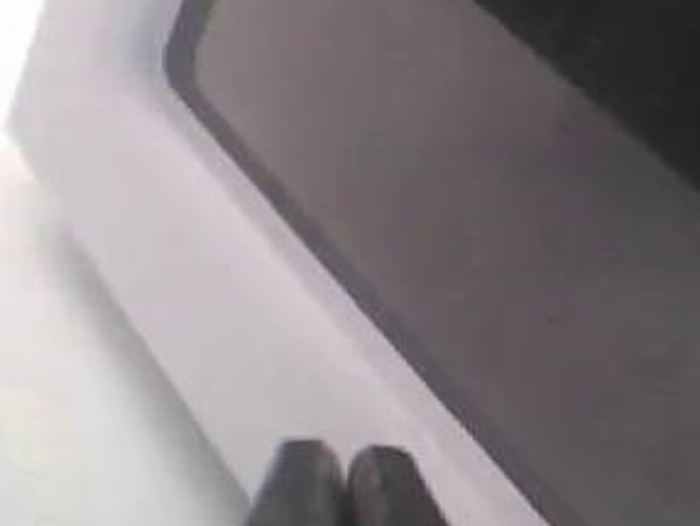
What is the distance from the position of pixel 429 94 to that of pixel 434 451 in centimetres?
8.2

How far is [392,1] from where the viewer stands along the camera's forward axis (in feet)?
0.958

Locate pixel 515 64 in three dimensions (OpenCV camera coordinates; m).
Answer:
(0.036, -0.043, 0.260)

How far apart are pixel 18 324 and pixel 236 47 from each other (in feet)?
0.342

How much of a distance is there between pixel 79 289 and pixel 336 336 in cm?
12.3

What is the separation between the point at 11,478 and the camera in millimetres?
305

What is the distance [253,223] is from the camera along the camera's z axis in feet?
1.070

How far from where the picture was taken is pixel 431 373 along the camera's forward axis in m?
0.276

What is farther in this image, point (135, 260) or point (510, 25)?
point (135, 260)

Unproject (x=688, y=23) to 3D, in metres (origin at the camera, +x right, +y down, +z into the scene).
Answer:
(0.063, -0.045, 0.223)

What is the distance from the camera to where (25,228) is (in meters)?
0.404

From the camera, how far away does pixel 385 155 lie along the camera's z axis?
29.4 centimetres

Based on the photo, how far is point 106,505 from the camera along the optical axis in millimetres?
309

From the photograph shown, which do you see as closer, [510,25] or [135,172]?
[510,25]

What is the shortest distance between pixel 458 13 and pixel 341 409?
97 mm

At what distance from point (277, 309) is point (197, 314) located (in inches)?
1.41

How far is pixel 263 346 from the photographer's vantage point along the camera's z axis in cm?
31.4

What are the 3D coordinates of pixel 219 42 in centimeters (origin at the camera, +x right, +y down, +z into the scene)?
(-3.9, -6.5, 35.3)

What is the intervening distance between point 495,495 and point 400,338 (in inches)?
1.83

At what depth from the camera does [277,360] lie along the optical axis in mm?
310
